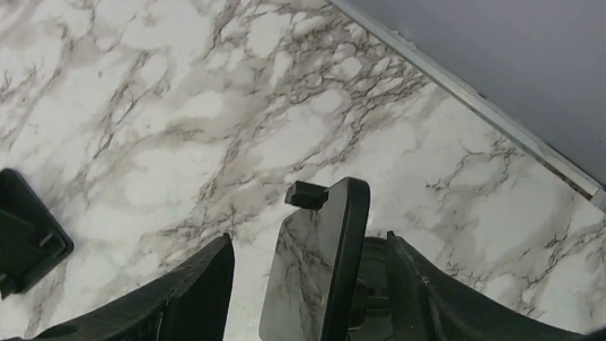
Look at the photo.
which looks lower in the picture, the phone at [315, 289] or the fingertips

the phone at [315, 289]

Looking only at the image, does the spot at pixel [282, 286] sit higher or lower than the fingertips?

lower

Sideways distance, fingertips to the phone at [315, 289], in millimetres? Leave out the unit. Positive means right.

2

